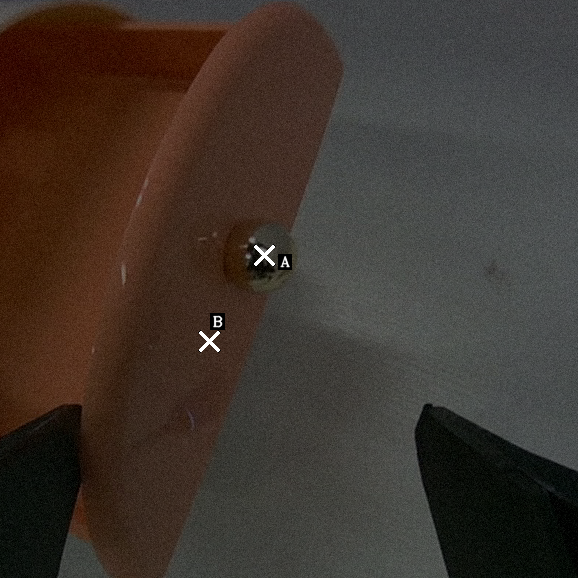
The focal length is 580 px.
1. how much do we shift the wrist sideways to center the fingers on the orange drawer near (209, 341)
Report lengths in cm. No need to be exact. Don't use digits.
One centimetre to the left.
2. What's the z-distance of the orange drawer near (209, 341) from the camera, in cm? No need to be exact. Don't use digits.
Seventeen centimetres.
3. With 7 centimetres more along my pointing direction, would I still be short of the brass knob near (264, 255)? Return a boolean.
False
